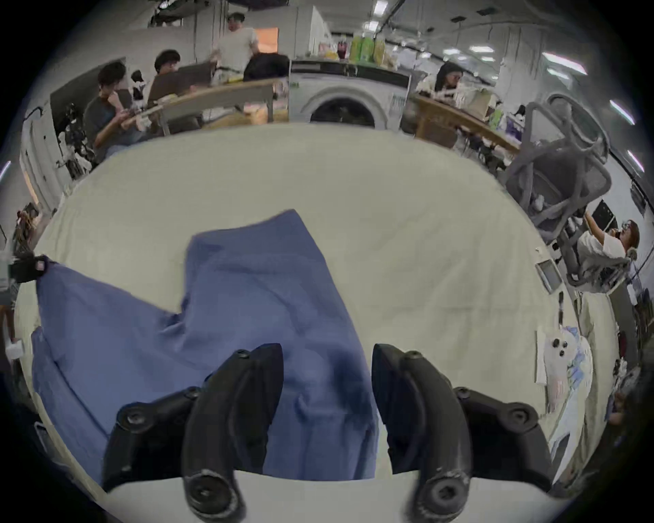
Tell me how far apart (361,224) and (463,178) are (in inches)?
16.83

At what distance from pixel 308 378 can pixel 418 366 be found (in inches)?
3.58

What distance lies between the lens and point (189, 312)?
0.480 ft

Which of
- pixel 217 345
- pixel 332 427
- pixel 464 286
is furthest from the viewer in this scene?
pixel 464 286

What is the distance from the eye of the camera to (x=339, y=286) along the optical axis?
0.192 metres

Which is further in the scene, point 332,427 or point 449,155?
point 449,155

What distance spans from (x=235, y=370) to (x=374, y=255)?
0.609 ft

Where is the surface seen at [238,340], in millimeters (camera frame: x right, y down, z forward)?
(-72, 64, 140)

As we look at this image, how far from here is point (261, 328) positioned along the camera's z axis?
0.149 metres

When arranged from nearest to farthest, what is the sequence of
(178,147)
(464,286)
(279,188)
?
(464,286)
(279,188)
(178,147)

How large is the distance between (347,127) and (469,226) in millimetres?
548

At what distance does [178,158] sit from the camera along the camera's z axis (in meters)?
0.380

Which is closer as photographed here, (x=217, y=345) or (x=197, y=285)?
(x=217, y=345)

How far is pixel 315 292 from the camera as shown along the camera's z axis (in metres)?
0.169

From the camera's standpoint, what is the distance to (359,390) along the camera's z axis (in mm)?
127

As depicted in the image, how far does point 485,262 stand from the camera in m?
0.234

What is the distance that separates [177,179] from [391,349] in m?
0.464

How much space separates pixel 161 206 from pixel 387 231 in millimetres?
374

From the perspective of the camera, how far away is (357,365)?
0.136 meters

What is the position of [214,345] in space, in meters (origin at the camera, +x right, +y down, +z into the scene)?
(-0.094, 0.070, 0.135)

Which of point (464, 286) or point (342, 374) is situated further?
point (464, 286)

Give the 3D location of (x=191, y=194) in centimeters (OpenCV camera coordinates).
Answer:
(-23.6, -11.7, 27.1)

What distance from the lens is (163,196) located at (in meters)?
0.266
